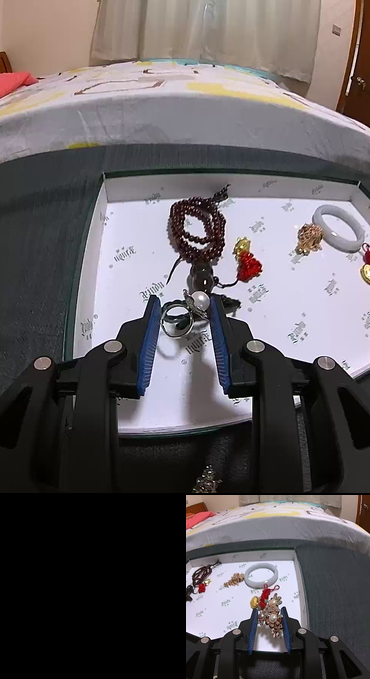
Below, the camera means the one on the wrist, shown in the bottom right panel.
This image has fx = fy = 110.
Of the dark counter at <346, 600> and the spot at <332, 576>, the one farther from the camera is the spot at <332, 576>.
Of the spot at <342, 634> and the gold pearl brooch at <271, 616>, the one farther from the camera is the spot at <342, 634>.
Of the spot at <323, 580> and the red-tasselled gold charm at <261, 598>, the one farther from the camera is the spot at <323, 580>.
Of the spot at <232, 573> and the spot at <252, 595>, the one farther from the camera is the spot at <232, 573>.
The real-world distance between the gold pearl brooch at <271, 616> and the dark counter at <346, 600> is approximately 0.15 m.
